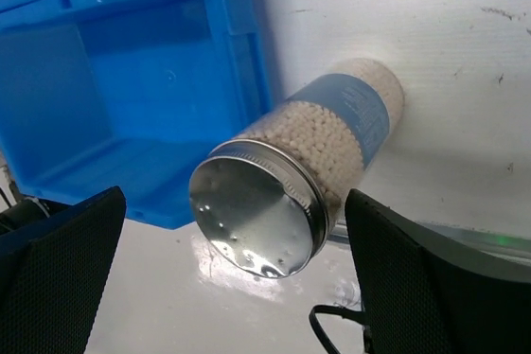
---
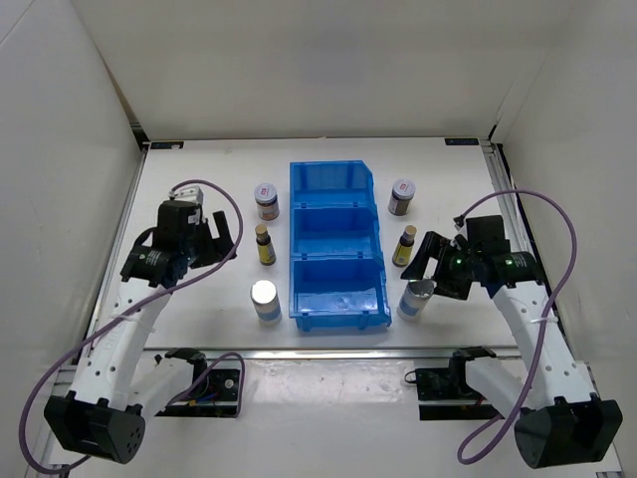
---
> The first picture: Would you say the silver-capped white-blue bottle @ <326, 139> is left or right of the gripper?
right
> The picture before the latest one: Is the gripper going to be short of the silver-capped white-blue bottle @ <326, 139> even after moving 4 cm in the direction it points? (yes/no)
no
